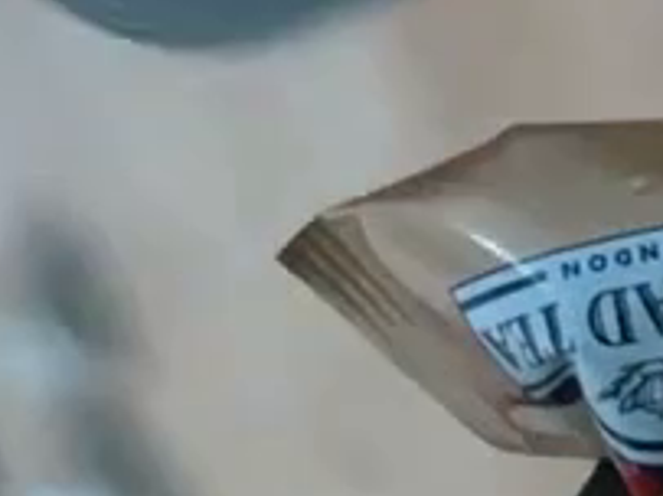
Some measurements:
Query: The surface at (x=507, y=50) and the surface at (x=99, y=93): distance?
(A) 7.4 cm
(B) 15.1 cm
(C) 5.2 cm
(D) 10.6 cm
Result: (B)
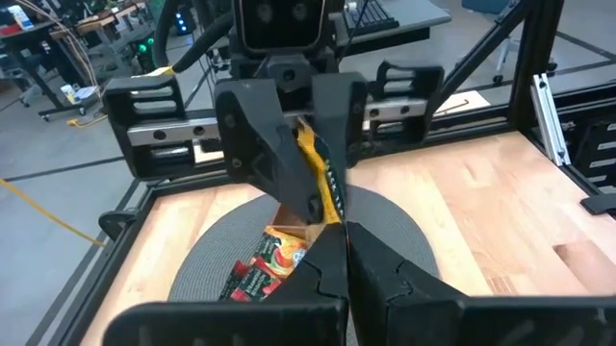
Query: The surface at (x=233, y=221) and the surface at (x=555, y=237): distance?
(A) 21.7 cm
(B) 46.4 cm
Result: (B)
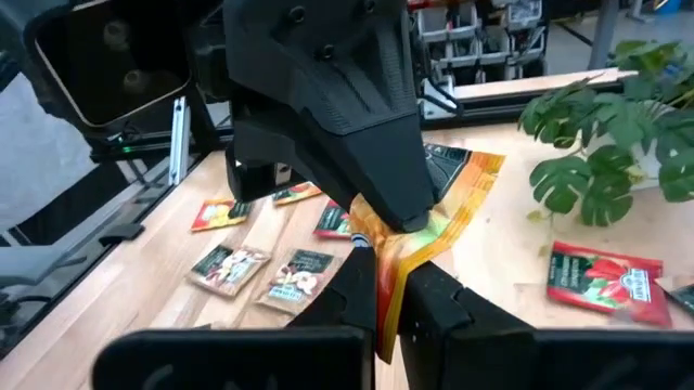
Query: The surface at (x=110, y=289) and the surface at (x=222, y=206): distance?
(A) 14.0 cm
(B) 25.4 cm
(C) 7.7 cm
(D) 4.2 cm
Result: (A)
